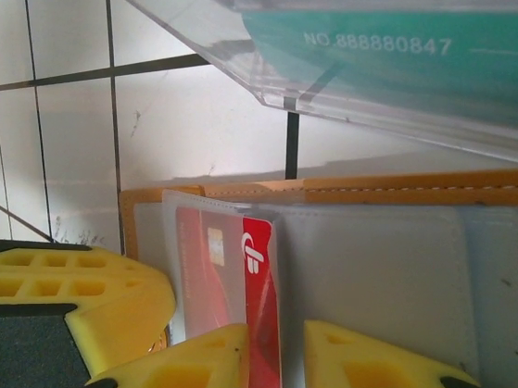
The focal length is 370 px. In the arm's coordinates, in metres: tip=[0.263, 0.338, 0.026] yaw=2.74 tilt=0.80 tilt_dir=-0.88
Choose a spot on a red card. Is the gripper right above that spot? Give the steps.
Red card: pixel (260, 303)
Going straight down, the gripper lands at: (277, 340)
Error right in the image ≈ -0.005 m
Error up in the image ≈ 0.009 m
Image right, in the arm's axes = (cos(yaw), sin(yaw)) = (cos(2.74), sin(2.74)) = (-0.920, 0.391)
Image up, in the arm's axes = (-sin(yaw), cos(yaw)) = (-0.391, -0.920)
Move = error right × image right + error up × image up = -0.005 × (-0.920, 0.391) + 0.009 × (-0.391, -0.920) = (0.001, -0.010) m
Goal = tip + move = (0.263, 0.338) + (0.001, -0.010) = (0.264, 0.328) m
Length of the move = √(0.001² + (-0.010)²) = 0.010 m
Lined up (within 0.02 m)? 0.010 < 0.02, so yes
